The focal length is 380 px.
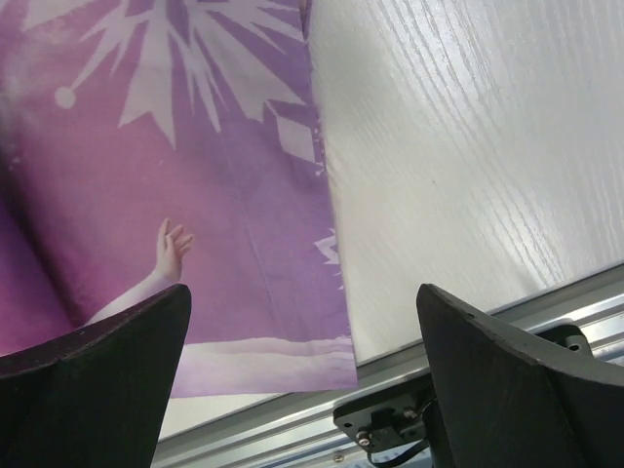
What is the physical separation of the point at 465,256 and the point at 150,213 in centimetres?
17.9

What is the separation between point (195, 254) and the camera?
8.64 inches

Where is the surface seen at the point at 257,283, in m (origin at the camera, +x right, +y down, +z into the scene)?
(-0.033, 0.028, 0.231)

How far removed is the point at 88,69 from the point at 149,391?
0.443ft

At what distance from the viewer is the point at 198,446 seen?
0.36 m

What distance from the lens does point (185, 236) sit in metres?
0.21

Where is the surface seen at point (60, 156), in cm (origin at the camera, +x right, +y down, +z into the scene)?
(-12.2, -3.9, 18.3)

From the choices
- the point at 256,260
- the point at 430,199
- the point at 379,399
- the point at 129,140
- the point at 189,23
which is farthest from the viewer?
the point at 379,399

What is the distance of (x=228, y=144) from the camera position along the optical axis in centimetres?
17.9

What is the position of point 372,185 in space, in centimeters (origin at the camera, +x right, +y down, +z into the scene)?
(3.1, -2.6, 19.5)

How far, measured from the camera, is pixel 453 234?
0.701ft

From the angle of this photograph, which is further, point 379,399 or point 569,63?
point 379,399

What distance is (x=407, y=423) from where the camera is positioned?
323mm

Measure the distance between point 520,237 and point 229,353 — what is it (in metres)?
0.20

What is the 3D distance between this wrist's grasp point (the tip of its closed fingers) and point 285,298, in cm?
9.2

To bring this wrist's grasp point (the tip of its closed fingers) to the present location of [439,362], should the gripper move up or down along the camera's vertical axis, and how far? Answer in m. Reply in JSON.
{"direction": "down", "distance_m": 0.021}

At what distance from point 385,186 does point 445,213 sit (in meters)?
0.04

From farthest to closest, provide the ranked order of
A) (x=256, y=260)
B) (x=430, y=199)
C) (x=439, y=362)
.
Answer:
1. (x=256, y=260)
2. (x=430, y=199)
3. (x=439, y=362)

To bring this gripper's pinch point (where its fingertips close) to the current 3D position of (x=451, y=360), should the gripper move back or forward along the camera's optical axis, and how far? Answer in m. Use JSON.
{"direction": "back", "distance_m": 0.035}

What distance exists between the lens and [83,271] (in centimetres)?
22.6

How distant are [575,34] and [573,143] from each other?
0.05 m

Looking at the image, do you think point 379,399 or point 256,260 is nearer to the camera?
point 256,260

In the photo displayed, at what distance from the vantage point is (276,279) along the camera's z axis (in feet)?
0.75

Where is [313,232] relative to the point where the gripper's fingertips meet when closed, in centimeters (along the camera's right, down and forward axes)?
(0.5, -2.3, 6.0)

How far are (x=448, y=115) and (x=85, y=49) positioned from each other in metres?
0.16

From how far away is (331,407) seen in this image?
12.48 inches

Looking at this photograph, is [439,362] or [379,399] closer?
[439,362]
